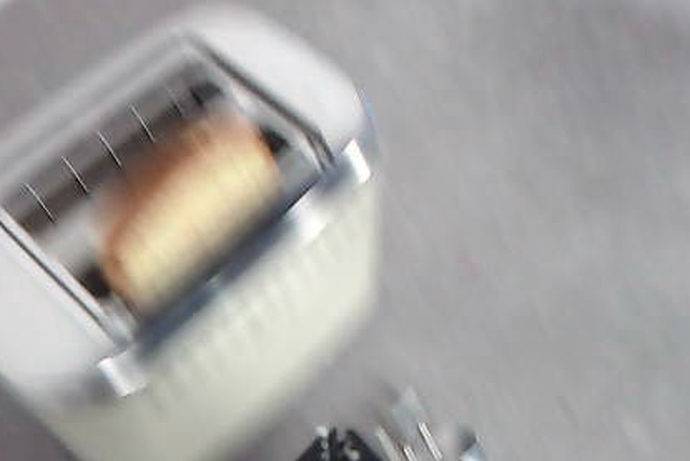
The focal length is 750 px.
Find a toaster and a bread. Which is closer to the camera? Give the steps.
Toaster: at (243, 337), depth ~ 42.9 cm
Bread: at (185, 203), depth ~ 36.4 cm
Depths: 36.4 < 42.9
Closer: bread
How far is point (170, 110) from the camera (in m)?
0.467
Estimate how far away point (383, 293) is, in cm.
59.3
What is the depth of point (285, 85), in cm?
45.1
